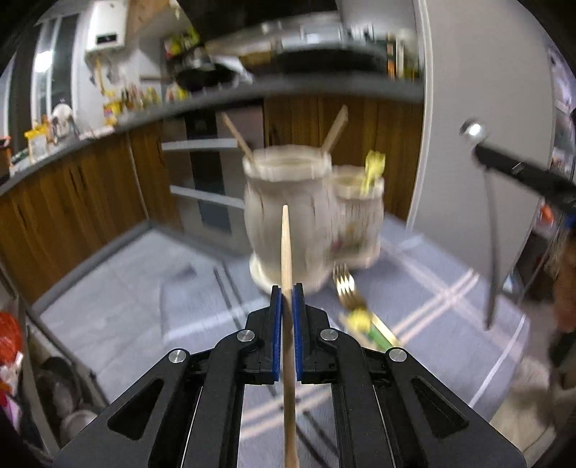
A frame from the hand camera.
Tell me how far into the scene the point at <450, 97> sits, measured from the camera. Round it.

25 centimeters.

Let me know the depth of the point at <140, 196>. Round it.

124 centimeters.

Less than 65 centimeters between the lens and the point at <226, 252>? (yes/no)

No.

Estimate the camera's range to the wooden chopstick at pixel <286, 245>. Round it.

15 centimeters.

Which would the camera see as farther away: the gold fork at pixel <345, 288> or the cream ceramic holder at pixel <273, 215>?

The gold fork.

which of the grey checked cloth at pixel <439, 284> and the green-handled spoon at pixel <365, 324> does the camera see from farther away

The grey checked cloth.

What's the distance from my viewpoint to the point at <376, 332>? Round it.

21 centimeters.

